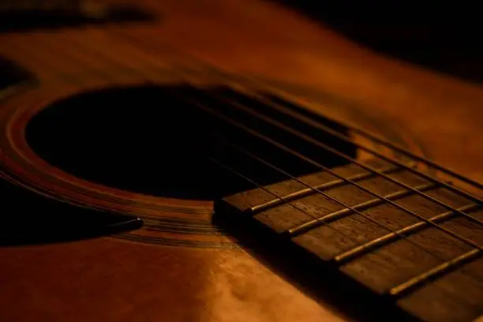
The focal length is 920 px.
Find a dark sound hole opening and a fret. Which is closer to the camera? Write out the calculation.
Dark sound hole opening: at (173, 140), depth ≈ 31.8 cm
Fret: at (314, 190), depth ≈ 23.1 cm
Comparison: 23.1 < 31.8
Closer: fret
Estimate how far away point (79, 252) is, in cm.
21.2
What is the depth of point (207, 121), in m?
0.31
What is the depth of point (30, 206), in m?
0.23
